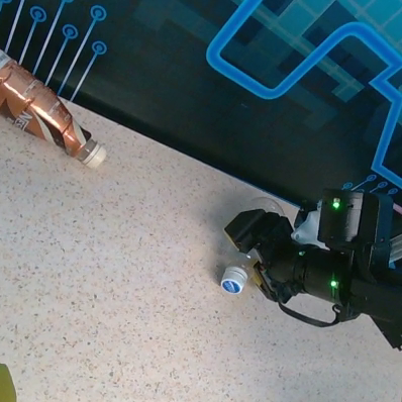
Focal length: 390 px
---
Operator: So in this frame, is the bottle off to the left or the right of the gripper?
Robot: left
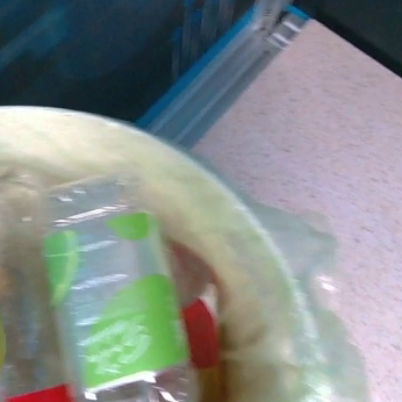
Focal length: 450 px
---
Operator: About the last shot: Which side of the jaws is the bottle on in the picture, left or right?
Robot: left
